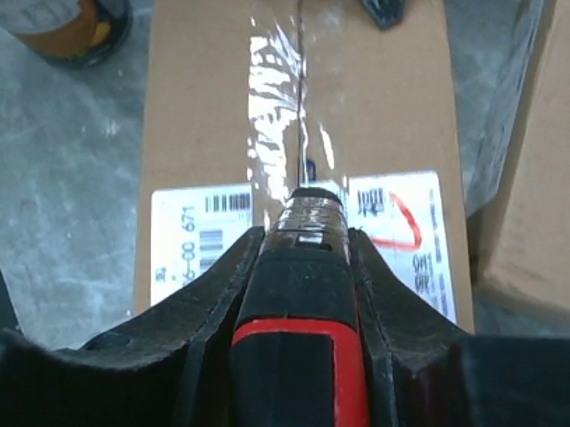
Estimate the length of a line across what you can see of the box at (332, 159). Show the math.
Real size: about 14.6 cm
Edges: (143, 159), (458, 159)
Size in pixels = 458 - 143 = 315 px
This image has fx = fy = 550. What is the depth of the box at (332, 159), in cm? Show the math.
Distance from the camera = focal length * real size / size in pixels = 550 * 14.6 / 315 = 25.5 cm
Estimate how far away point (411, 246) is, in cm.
24.0
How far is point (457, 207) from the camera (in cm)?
24.4
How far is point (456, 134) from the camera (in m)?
0.254
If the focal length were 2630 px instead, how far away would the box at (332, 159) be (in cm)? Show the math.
Distance from the camera = focal length * real size / size in pixels = 2630 * 14.6 / 315 = 121.9 cm
